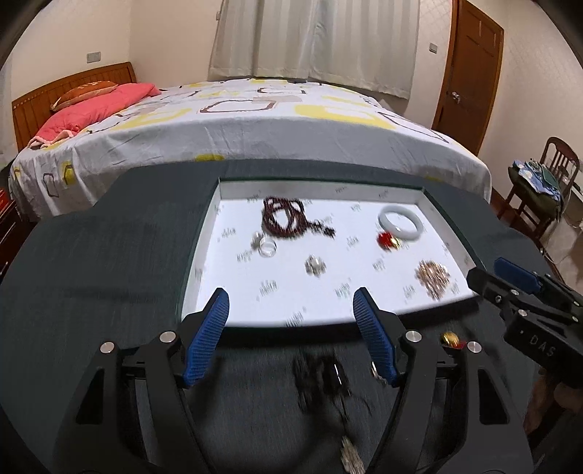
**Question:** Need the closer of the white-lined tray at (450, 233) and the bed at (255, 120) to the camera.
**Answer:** the white-lined tray

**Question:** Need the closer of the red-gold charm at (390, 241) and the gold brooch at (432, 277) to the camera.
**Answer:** the gold brooch

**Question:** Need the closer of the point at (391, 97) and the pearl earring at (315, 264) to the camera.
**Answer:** the pearl earring at (315, 264)

